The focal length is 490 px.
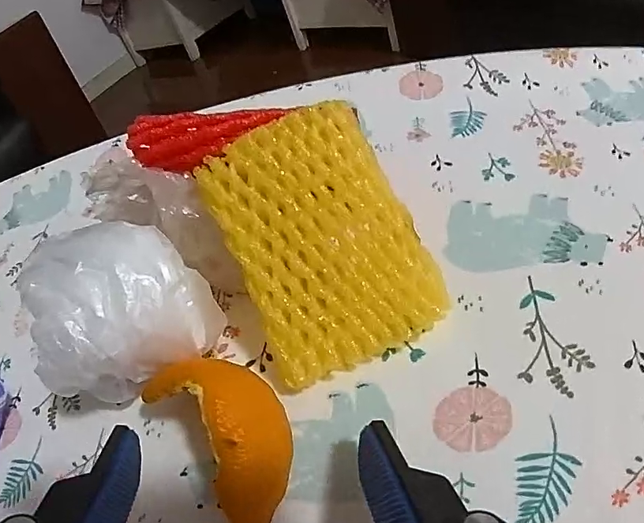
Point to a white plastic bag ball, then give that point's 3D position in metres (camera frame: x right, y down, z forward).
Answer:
[115,314], at (-0.058, 0.014, 0.127)

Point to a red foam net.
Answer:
(194,136)

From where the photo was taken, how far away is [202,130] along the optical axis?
164 mm

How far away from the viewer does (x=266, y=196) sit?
145 millimetres

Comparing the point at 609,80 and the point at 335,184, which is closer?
the point at 335,184

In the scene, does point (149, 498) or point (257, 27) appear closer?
point (149, 498)

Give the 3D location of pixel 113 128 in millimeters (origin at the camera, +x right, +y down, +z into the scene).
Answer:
(-719, -485, 1562)

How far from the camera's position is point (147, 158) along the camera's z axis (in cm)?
16.1

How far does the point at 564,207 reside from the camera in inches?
6.88

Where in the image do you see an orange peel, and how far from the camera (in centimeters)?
(241, 440), 11.4 centimeters

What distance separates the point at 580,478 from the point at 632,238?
0.09 meters

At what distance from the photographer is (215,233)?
0.15 m

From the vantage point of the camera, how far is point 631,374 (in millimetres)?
124

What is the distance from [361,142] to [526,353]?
3.21 inches

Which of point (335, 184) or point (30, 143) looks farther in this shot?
point (30, 143)

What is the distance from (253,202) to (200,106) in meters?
1.48

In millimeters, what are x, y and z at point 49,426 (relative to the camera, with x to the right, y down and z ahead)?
(-105, 63, 159)

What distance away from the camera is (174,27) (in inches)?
68.87

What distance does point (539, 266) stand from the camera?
16.0 centimetres

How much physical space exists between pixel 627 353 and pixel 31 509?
0.681 feet

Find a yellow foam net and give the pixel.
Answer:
(320,251)
